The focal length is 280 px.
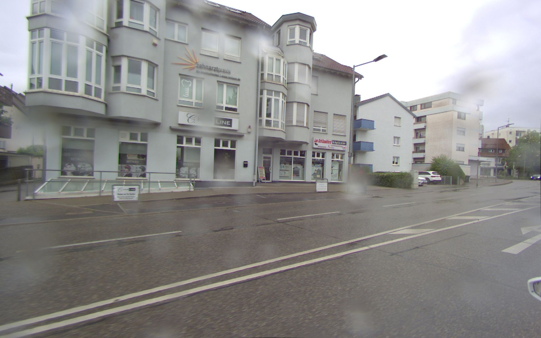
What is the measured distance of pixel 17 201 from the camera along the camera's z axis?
9518 millimetres

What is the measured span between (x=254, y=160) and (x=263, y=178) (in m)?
4.15

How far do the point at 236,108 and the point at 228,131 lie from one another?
4.88ft

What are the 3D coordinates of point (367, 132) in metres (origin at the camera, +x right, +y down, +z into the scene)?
(12.34, -4.83, 35.90)

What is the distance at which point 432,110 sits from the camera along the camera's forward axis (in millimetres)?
52220

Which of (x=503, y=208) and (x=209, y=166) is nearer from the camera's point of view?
(x=503, y=208)

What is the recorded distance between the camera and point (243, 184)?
16.7m

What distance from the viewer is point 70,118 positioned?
1327cm

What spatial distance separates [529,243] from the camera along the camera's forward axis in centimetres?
593

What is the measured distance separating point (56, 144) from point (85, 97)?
9.66ft

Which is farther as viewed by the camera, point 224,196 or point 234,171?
point 234,171

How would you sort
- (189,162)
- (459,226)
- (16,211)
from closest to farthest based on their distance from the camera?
(459,226) → (16,211) → (189,162)

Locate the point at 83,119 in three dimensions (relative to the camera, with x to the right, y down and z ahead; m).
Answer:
(-9.20, -2.40, 13.51)

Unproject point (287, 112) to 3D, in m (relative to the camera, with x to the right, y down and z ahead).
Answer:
(1.14, -4.14, 20.52)

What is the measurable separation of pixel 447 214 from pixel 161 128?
13.7 meters

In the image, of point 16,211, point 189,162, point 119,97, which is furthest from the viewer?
point 189,162

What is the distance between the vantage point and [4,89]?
77.0ft

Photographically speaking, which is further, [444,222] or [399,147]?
[399,147]

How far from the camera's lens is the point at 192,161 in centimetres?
1605

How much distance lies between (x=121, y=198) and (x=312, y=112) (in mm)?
16364

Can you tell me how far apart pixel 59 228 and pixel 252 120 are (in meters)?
11.3

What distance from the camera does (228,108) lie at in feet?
64.3

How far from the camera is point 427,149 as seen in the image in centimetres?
5297
